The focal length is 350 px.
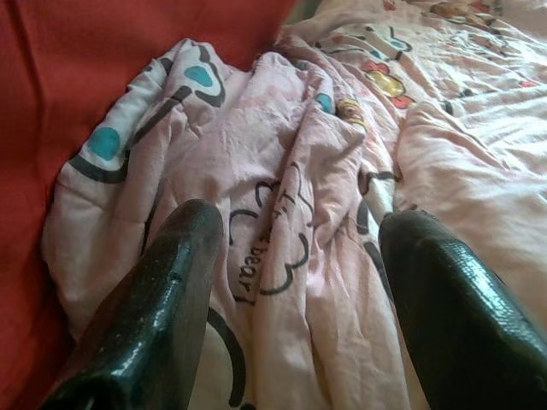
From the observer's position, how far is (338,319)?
0.861ft

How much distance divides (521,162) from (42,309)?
1.710ft

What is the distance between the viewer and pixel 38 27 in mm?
155

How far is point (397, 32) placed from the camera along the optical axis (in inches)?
29.90

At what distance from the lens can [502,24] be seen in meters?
0.88

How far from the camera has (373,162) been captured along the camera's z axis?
0.39m

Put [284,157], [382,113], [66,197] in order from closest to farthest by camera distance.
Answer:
1. [66,197]
2. [284,157]
3. [382,113]

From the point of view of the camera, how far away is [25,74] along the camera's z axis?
156 mm

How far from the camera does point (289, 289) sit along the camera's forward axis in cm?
26.6

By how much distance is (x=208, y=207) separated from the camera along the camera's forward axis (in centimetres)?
9.9

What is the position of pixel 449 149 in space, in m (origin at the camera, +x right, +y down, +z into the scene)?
(0.191, -0.061, 0.370)

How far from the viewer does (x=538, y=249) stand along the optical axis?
0.26 metres

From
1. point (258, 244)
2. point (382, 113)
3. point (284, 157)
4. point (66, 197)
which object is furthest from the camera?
point (382, 113)

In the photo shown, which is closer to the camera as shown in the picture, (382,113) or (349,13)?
(382,113)

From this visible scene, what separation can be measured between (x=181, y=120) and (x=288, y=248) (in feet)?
0.44

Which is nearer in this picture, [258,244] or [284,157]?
[258,244]

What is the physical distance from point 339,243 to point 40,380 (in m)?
0.26

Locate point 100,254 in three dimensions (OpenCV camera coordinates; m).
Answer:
(-0.129, 0.037, 0.256)

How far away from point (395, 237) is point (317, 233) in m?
0.21

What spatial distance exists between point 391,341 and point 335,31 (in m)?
0.69

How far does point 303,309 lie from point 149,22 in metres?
0.25

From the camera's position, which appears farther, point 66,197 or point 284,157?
point 284,157

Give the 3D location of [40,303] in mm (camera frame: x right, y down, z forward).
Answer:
(-172, 73, 254)
